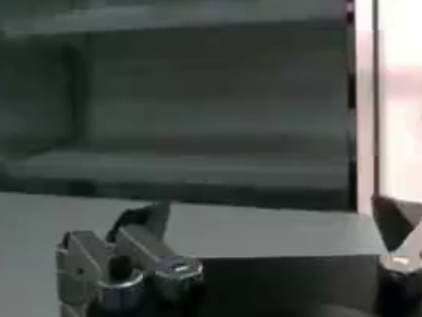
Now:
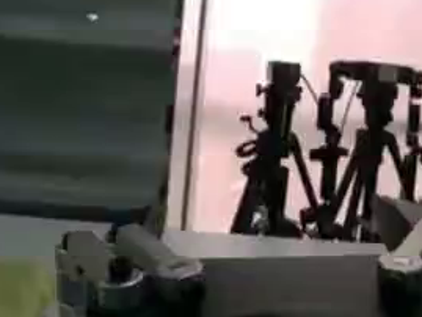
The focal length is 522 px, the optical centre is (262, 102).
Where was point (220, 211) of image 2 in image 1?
[416, 182]
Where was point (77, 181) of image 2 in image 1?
[266, 161]
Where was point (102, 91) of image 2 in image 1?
[281, 68]
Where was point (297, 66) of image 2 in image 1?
out of view
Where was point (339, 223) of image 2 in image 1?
out of view
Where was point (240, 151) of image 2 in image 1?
out of view
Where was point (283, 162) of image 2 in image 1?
out of view
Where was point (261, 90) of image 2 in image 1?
out of view
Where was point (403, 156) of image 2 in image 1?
out of view
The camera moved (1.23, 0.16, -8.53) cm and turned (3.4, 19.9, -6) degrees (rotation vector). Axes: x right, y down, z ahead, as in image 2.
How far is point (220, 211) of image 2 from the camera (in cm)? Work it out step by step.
Same point in image 1: (416, 182)
Lens distortion: small
Corrected for the turn = (416, 182) rotated by (-3.4, -19.9, 6) degrees = (221, 217)
Shift in y = 217 − 211 = 6 px, too small to triangulate
Estimated depth ≈ 159.8 cm
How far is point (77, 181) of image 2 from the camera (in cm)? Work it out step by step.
Same point in image 1: (266, 161)
Lens distortion: small
Corrected for the turn = (266, 161) rotated by (-3.4, -19.9, 6) degrees = (68, 188)
Shift in x = 68 − 77 = -9 px, too small to triangulate
Estimated depth ≈ 122.2 cm
